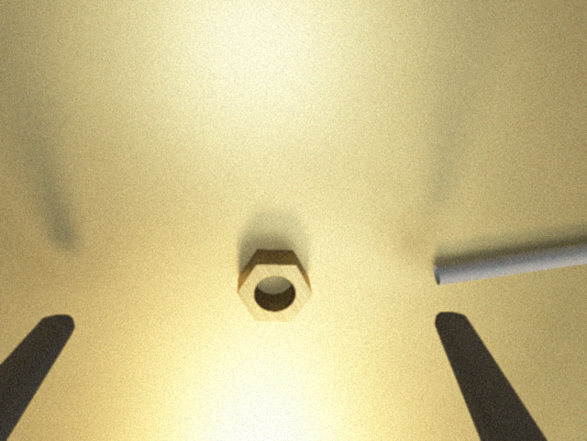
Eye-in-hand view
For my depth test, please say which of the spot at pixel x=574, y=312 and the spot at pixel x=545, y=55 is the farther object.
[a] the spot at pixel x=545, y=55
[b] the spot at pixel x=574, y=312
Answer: b
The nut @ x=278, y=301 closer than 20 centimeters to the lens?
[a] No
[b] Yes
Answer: b
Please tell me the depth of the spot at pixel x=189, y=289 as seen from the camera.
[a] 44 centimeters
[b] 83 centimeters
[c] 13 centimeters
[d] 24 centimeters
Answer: c
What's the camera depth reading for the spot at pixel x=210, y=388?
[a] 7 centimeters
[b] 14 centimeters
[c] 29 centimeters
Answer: b
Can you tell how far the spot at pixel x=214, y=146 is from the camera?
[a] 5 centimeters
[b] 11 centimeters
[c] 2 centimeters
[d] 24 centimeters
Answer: b
